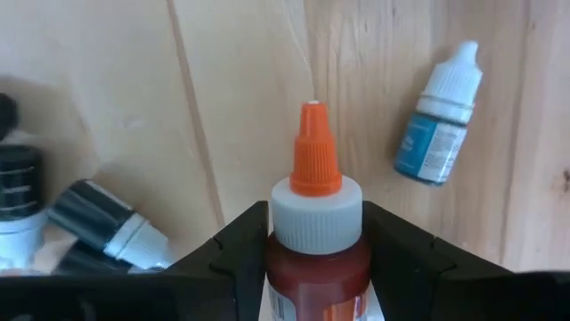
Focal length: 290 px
In this picture, how far from the camera is the orange-tipped bottle at [317, 241]?
79 mm

Give the depth of point [45, 97] relative to the camera.
107 mm

Say which is nearer to the lens: point [520, 173] or point [363, 208].
point [363, 208]

How far off is the blue dropper at [438, 134] from whoever took this picture?
97 mm

What's the z-distance of point [369, 135] from the camera?
114 mm

